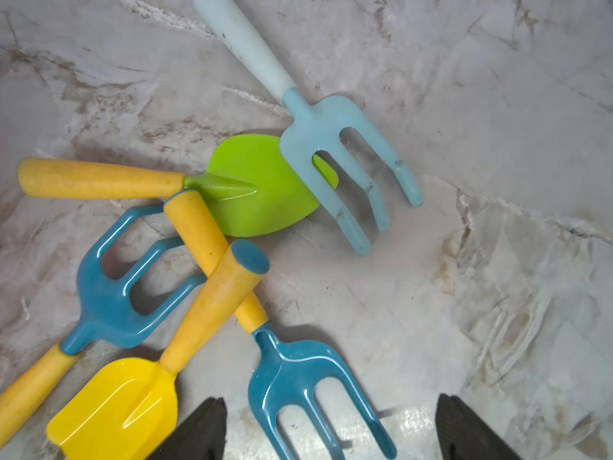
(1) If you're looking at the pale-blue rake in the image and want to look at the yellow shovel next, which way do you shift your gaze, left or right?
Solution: left
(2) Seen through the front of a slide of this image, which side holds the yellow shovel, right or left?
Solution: left
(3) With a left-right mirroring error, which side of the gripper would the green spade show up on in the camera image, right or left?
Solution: right
